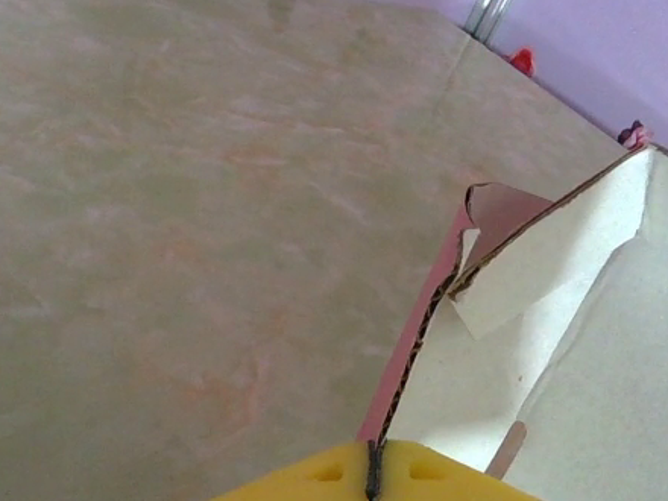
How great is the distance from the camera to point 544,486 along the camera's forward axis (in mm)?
147

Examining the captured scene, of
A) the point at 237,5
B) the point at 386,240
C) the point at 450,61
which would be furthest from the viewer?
the point at 450,61

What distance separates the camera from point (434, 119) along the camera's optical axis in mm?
455

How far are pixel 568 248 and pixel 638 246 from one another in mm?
27

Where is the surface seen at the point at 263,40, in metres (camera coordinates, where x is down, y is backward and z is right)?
(-0.156, -0.447, -0.052)

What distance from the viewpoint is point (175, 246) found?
0.251 metres

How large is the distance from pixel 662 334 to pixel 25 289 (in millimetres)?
199

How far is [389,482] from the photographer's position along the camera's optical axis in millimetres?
75

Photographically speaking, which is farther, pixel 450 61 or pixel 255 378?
pixel 450 61

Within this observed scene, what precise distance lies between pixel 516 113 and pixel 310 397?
1.342ft

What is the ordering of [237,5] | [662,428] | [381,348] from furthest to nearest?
[237,5]
[381,348]
[662,428]

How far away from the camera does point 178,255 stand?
9.74 inches

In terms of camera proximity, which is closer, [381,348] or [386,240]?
[381,348]

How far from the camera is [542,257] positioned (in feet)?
0.419

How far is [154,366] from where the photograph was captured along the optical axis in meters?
0.204

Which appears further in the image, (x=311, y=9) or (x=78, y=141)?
(x=311, y=9)

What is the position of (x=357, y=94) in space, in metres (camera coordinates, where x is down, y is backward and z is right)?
(-0.114, -0.436, 0.018)

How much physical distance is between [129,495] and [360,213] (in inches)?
7.40

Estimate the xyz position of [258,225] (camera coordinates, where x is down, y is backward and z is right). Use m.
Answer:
(-0.012, -0.280, -0.035)

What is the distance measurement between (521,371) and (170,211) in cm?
17.6

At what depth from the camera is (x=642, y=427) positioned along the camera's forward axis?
14.2 centimetres

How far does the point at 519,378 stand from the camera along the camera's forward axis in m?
0.143

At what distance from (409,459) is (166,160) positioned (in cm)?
24.1
